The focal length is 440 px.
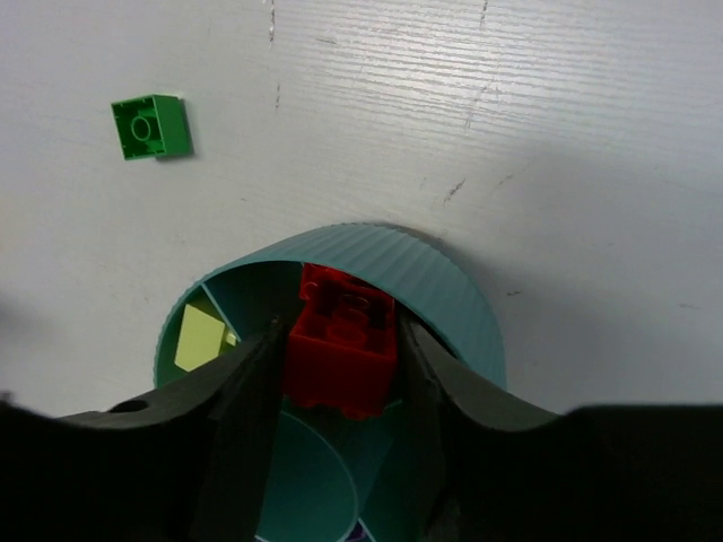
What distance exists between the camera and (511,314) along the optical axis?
0.751 ft

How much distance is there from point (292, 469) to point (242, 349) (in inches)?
3.48

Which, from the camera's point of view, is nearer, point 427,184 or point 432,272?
point 432,272

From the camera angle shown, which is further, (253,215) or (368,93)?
(253,215)

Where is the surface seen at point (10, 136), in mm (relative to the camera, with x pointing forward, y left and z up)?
(308, 248, 100)

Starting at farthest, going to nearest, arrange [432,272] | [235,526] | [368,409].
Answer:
[432,272] > [368,409] > [235,526]

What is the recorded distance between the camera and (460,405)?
0.076m

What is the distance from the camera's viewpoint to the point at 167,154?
246mm

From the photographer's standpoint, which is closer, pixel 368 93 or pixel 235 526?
pixel 235 526

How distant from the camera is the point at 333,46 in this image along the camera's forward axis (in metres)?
0.219

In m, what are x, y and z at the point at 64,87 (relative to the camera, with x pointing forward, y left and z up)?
(0.280, 0.190, 0.122)

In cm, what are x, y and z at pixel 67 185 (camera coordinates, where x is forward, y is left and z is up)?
(30.5, 20.5, 6.4)

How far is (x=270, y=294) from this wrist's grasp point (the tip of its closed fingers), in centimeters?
5.5

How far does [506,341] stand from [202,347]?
0.497ft

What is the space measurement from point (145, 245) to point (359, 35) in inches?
7.62

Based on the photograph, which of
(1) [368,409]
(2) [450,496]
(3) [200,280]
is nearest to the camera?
(2) [450,496]

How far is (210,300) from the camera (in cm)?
16.3

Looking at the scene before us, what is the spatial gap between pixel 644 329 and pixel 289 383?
174 mm

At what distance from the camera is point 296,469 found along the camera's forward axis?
17.7 cm

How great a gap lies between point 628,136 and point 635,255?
0.054 m

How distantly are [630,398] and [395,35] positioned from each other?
0.213 m

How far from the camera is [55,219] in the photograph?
1.044 ft

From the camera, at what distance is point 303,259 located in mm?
153

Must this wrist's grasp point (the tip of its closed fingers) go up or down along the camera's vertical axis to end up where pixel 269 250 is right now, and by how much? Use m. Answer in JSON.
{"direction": "up", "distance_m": 0.027}

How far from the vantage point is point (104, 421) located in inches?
2.47

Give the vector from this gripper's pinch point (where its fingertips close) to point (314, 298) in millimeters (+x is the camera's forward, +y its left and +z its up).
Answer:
(11, 11, 9)

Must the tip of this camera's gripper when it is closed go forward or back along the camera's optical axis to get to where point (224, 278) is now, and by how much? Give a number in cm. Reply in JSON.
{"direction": "forward", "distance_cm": 1.9}
